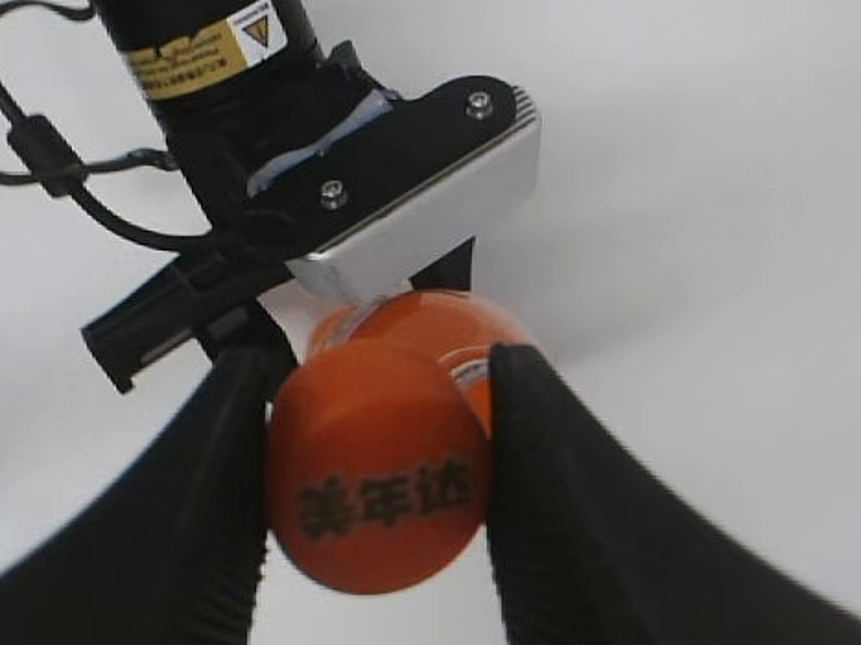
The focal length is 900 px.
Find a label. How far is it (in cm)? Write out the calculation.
Location: (242, 41)
Opposite edges: (139, 81), (281, 24)
Apparent size = sqrt((281 - 139)^2 + (81 - 24)^2) = 153 px
Actual size: about 4.4 cm
Depth = focal length * actual size / apparent size = 900 * 4.4 / 153 = 25.9 cm
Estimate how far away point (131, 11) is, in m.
0.250
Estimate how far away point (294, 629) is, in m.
0.396
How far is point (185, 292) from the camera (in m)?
0.290
